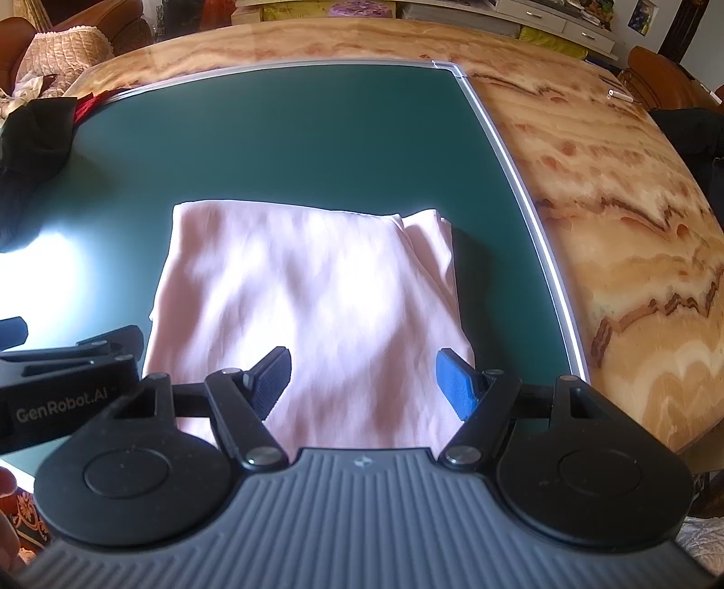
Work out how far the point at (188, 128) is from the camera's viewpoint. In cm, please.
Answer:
The camera is 36.1 centimeters from the point at (188, 128).
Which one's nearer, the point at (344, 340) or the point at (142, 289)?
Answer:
Should be the point at (344, 340).
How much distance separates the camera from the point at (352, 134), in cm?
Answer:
The point at (352, 134) sits about 36.0 centimeters away.
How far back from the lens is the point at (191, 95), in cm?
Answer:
The camera is 39.8 centimeters from the point at (191, 95).
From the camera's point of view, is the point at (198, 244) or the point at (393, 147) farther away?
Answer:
The point at (393, 147) is farther.
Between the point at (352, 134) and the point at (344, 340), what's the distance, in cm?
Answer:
~24.8 centimeters
